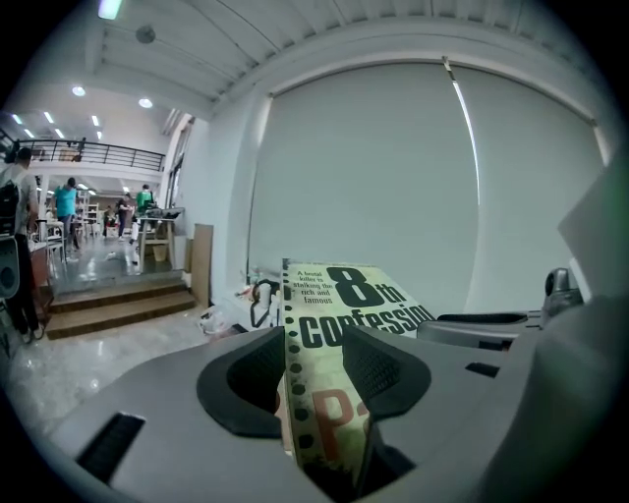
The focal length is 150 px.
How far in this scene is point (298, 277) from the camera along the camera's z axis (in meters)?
0.147

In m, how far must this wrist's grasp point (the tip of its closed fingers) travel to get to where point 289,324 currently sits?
0.027

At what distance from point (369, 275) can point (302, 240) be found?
96.8 cm

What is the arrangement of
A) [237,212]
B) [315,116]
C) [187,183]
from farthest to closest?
[187,183]
[237,212]
[315,116]

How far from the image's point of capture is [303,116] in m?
1.045

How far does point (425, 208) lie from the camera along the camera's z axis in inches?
27.30

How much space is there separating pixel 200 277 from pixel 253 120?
6.293ft

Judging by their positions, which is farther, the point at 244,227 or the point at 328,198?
the point at 244,227

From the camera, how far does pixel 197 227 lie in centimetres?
167.5

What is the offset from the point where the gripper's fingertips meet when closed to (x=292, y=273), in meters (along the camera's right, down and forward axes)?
(-0.030, -0.031, 0.040)

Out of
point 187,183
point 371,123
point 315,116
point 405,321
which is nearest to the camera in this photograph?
point 405,321

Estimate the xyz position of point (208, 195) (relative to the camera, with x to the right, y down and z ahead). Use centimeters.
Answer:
(-123.9, -66.2, 147.5)

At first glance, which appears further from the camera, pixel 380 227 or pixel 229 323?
pixel 229 323

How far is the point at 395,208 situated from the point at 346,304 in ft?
2.757

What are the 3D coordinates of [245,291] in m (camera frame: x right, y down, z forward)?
(-0.644, 0.372, 1.295)

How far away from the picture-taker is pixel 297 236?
113.9 centimetres

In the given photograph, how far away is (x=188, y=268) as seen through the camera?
5.966ft

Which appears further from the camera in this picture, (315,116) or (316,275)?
(315,116)

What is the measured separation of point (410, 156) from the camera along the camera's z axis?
0.701 meters

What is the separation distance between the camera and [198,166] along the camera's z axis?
171.8cm

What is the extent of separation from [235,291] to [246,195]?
0.943 meters

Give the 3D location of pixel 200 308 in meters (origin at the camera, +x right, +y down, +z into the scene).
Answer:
(-1.397, 0.710, 1.509)

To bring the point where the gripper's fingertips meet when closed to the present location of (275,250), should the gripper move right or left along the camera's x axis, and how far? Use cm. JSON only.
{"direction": "left", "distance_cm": 34.0}

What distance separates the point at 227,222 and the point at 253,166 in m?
0.626

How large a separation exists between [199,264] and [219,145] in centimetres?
150.2

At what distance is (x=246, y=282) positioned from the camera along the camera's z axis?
147.6 cm

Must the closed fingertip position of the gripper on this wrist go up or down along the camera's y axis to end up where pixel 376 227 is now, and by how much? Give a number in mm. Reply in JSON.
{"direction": "up", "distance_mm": 200}
